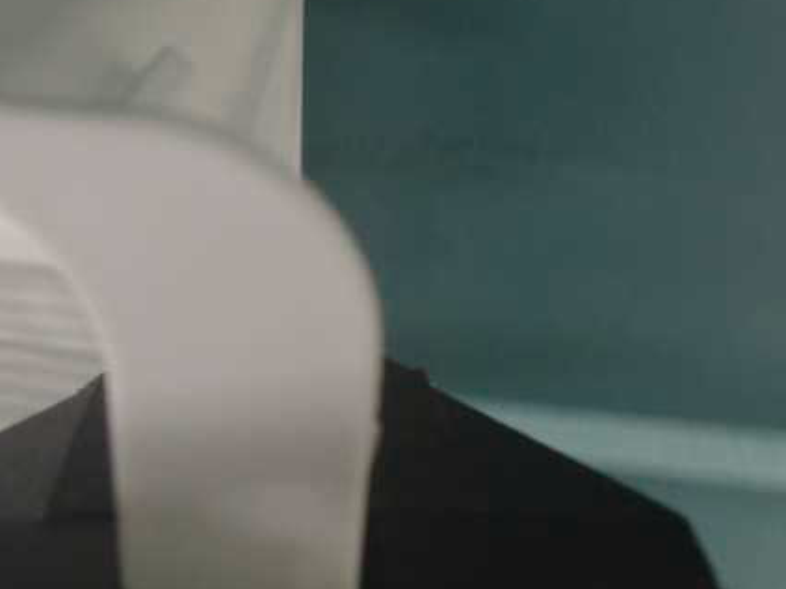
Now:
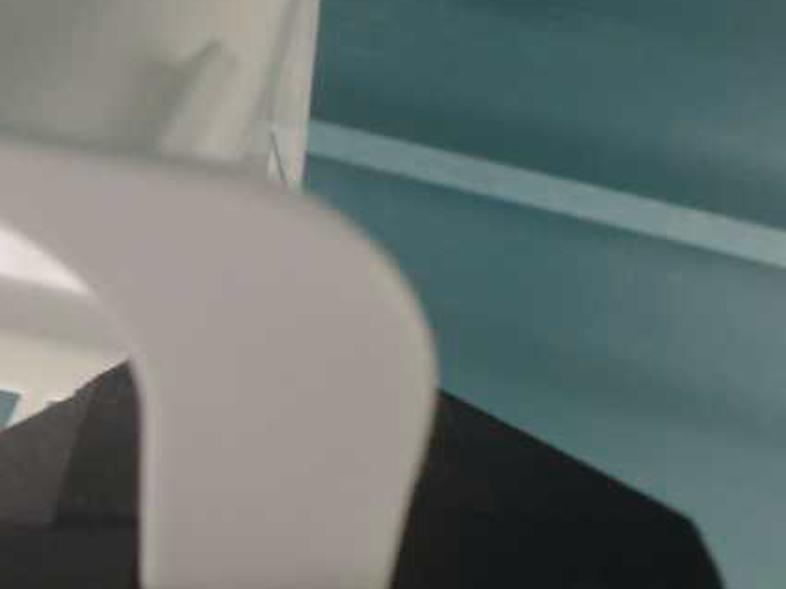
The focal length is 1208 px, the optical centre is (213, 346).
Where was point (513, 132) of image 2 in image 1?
[502, 371]
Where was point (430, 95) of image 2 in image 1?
hidden
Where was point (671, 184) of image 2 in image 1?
out of view
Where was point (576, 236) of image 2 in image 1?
hidden
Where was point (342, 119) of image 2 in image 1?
hidden
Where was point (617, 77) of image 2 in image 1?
[671, 265]
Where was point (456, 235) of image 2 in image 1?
hidden
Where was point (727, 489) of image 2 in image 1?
out of view
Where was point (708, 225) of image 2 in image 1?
out of view
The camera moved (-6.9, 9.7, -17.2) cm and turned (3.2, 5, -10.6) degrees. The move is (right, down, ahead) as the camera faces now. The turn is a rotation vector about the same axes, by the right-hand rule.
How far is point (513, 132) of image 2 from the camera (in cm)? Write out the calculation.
Match in image 1: (502, 371)
Lens distortion: small
With the camera's turn undone = (502, 371) rotated by (-3.2, -5, 10.6) degrees = (378, 480)
Shift in y = 480 - 132 = 348 px
Pixels from centre = 480 - 346 = 134 px
Depth = (focal length × move down - pixels from centre × move ahead) / shift = (1208 × 9.7 - 134 × (-17.2)) / 348 = (11717.6 - (-2304.8)) / 348 = 14022.4 / 348 = 40.3 cm
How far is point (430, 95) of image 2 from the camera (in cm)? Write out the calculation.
Match in image 1: hidden, so can't triangulate
Estimated depth ≈ 40.6 cm
